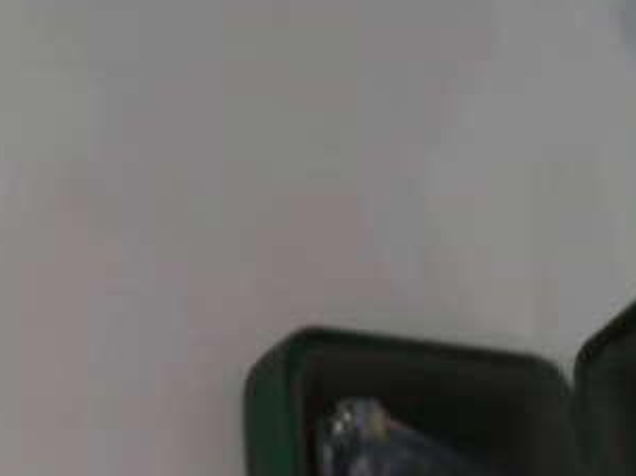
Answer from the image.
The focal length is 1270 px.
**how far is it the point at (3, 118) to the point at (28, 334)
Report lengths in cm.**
4.2 cm

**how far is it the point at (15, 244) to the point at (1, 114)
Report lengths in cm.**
2.6 cm

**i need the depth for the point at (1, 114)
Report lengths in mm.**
230 mm

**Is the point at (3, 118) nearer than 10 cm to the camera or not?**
no

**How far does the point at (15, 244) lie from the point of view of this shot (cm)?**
22.0 cm

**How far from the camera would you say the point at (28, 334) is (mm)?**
214 mm

